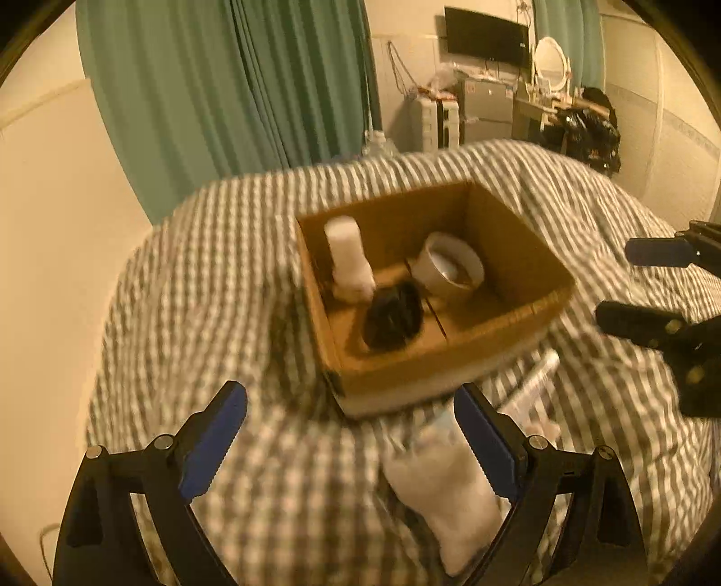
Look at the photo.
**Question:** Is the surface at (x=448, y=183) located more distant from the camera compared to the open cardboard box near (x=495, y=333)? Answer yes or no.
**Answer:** yes

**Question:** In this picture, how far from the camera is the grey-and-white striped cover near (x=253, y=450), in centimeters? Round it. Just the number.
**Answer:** 17

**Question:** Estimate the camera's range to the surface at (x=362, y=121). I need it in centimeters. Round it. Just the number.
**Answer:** 187

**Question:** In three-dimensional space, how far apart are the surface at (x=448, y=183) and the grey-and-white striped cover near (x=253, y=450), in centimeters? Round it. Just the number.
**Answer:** 33

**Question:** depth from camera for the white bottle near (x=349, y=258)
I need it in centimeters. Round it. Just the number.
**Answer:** 28

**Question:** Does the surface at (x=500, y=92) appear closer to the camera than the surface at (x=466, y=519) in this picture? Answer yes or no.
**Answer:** no

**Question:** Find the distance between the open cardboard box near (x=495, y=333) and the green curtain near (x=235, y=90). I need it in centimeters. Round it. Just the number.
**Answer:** 203

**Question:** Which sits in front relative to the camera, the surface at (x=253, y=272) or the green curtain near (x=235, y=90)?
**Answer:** surface at (x=253, y=272)

